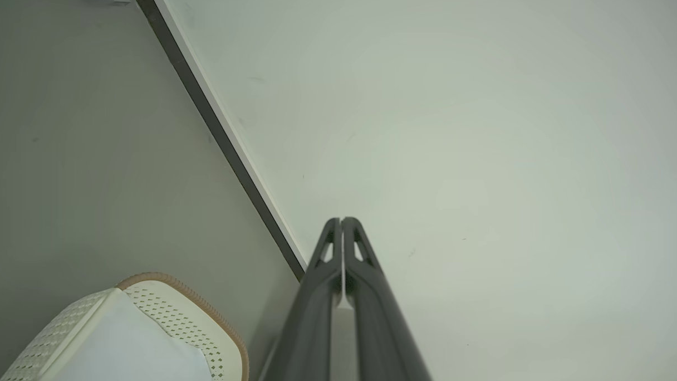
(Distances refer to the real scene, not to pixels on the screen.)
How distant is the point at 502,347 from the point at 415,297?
0.440 meters

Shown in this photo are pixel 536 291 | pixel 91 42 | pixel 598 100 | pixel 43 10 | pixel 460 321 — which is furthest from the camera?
pixel 460 321

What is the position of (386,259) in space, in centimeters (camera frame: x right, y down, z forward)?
(16.0, 22.8, 89.0)

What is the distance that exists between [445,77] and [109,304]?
2.333 ft

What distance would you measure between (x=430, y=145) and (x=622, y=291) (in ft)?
2.658

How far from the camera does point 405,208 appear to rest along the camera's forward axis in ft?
2.596

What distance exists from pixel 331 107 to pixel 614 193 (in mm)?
763

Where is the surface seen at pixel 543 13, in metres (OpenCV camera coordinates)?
(0.407, -0.353, 0.537)

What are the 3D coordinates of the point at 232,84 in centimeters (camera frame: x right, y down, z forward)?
(-26.6, -26.8, 69.4)

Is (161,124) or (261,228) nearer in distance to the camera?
(161,124)

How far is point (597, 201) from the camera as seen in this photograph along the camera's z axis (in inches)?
27.43

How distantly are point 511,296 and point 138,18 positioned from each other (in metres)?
1.312

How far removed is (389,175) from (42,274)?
70.2 centimetres

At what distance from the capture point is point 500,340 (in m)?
0.999

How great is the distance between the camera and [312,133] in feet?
2.379

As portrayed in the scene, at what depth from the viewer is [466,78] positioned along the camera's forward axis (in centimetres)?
61.4

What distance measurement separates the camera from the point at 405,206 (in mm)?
789

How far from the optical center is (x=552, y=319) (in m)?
0.914

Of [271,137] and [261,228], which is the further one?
[261,228]

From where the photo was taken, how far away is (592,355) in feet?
3.193

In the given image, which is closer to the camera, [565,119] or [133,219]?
[133,219]

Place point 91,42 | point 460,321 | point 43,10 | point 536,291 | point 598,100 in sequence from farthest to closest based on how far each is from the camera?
point 460,321
point 536,291
point 598,100
point 91,42
point 43,10

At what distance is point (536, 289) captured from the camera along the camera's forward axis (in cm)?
86.1
